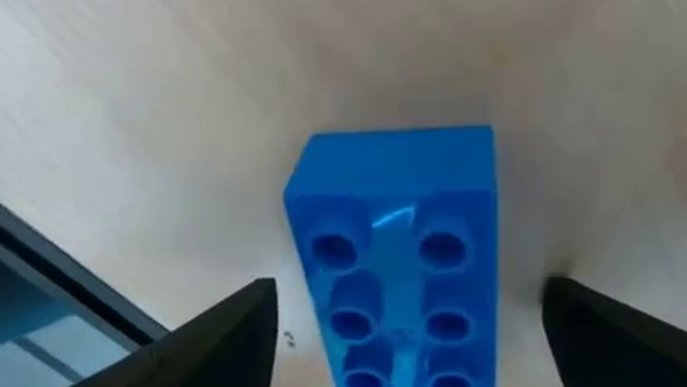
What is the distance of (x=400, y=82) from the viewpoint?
0.242 feet

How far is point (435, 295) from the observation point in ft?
0.260

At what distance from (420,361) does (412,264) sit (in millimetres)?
22

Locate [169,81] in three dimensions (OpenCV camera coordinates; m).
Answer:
(-0.026, -0.017, 0.082)

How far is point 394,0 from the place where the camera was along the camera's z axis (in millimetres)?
68

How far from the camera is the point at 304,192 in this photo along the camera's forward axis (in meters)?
0.074

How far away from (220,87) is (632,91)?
2.26 inches

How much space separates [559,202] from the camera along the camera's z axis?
0.079m

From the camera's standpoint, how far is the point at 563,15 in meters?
0.064

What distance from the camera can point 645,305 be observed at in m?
0.086

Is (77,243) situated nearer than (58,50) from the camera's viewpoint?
No

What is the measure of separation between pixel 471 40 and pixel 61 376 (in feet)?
0.401

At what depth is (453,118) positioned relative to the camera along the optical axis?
75 millimetres

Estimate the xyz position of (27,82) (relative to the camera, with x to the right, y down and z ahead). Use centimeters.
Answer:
(-5.2, -1.8, 8.8)

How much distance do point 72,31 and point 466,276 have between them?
2.73 inches

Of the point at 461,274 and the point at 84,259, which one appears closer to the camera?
the point at 461,274

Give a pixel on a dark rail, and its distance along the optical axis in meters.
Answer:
[66,279], 0.109 meters

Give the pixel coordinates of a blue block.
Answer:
(400, 287)

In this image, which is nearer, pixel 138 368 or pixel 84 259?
pixel 138 368
